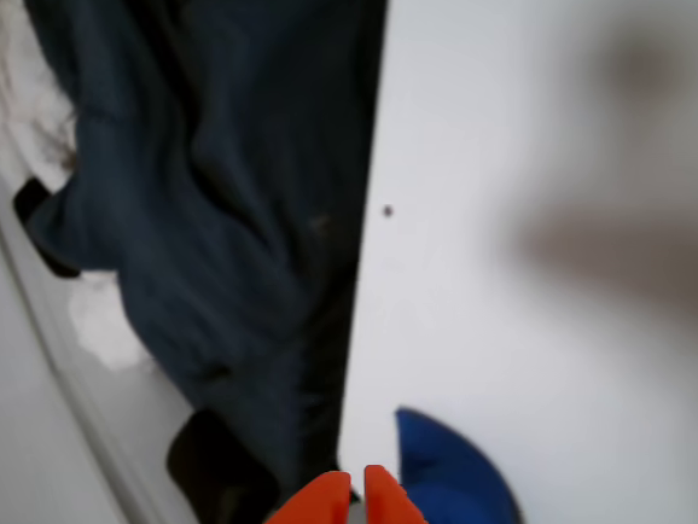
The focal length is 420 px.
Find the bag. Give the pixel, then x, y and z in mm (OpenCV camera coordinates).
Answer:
(454,490), at (69, 150, 276)

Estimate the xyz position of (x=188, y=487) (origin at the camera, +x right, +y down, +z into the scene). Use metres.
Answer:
(-0.319, 0.450, 0.824)

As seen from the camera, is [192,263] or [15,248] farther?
[15,248]

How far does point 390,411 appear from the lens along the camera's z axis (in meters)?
0.36

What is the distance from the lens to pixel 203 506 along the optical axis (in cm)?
80.3

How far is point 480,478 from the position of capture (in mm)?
287

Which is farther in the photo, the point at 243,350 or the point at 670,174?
the point at 243,350

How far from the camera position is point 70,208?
0.69 m

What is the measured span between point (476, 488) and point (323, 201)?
0.28 meters

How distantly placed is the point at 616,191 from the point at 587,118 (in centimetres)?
3.6

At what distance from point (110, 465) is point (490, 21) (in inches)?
47.13

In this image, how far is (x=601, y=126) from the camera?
192 millimetres

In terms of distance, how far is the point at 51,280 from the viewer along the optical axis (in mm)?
1076

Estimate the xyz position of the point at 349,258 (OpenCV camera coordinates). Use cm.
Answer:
(0.1, -0.3, 46.6)

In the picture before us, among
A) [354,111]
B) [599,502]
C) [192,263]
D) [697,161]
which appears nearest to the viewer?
[697,161]

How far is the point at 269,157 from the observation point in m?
0.40

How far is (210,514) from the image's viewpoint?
2.594 ft

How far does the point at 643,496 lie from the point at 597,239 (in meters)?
0.15
